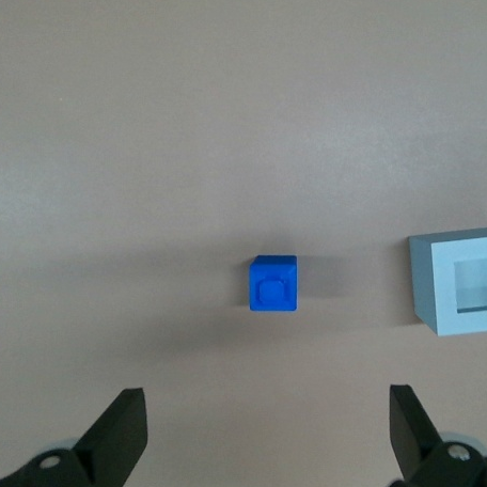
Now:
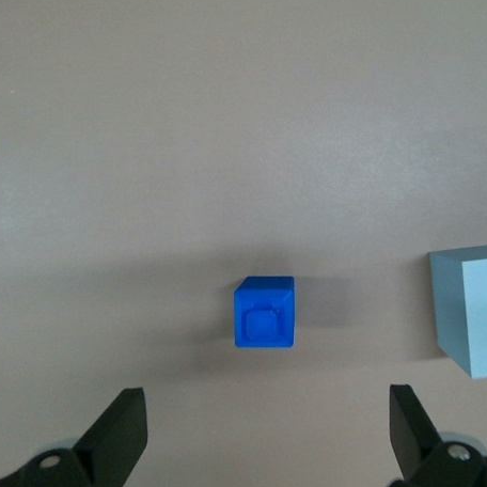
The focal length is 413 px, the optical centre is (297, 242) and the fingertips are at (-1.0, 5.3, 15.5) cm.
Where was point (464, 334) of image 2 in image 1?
[432, 301]
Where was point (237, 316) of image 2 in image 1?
[251, 286]
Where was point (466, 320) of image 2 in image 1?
[433, 290]
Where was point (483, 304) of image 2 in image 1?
[447, 278]
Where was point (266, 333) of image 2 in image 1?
[275, 299]
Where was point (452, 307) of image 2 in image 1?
[424, 280]
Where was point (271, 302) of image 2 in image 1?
[279, 275]
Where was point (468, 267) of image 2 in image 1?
[435, 248]
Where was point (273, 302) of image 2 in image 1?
[281, 275]
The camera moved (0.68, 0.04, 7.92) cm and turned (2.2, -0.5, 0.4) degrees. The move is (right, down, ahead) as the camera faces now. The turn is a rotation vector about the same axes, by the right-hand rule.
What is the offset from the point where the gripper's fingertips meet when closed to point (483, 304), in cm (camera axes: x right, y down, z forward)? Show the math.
Same point in image 1: (447, 278)
Lens distortion: small
With the camera's turn undone = (447, 278) rotated by (-2.2, 0.5, -0.4) degrees = (452, 293)
Disparity in x = 452 - 483 = -31 px
Pixels from centre = 452 - 297 = 155 px
Depth = (focal length × move right - pixels from centre × move ahead) / disparity = (413 × 0.68 - 155 × 7.92) / (-31) = (280.84 - 1227.6) / (-31) = -946.76 / (-31) = 30.5 cm
Right of the camera ≈ 13.9 cm
Down from the camera ≈ 4.7 cm
Offset = (right, down, depth) - fingertips = (13.9, 4.7, 30.5) - (-1.0, 5.3, 15.5) = (14.9, -0.6, 15.0) cm
Between the fingers? no
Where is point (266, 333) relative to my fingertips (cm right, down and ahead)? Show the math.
Same point in image 1: (275, 299)
Lens distortion: small
With the camera's turn undone = (275, 299) rotated by (-2.2, 0.5, -0.4) degrees = (279, 315)
Disparity in y = 315 - 333 = -18 px
Pixels from centre = 315 - 242 = 73 px
Depth = (focal length × move down - pixels from centre × move ahead) / disparity = (413 × 0.04 - 73 × 7.92) / (-18) = (16.52 - 578.16) / (-18) = -561.64 / (-18) = 31.2 cm
Right of the camera = (x - centre x) × depth / focal length = (266 - 297) × 31.2 / 413 = -2.3 cm
Down from the camera = (y - centre y) × depth / focal length = (333 - 242) × 31.2 / 413 = 6.9 cm
Offset = (right, down, depth) - fingertips = (-2.3, 6.9, 31.2) - (-1.0, 5.3, 15.5) = (-1.3, 1.6, 15.7) cm
Between the fingers? no
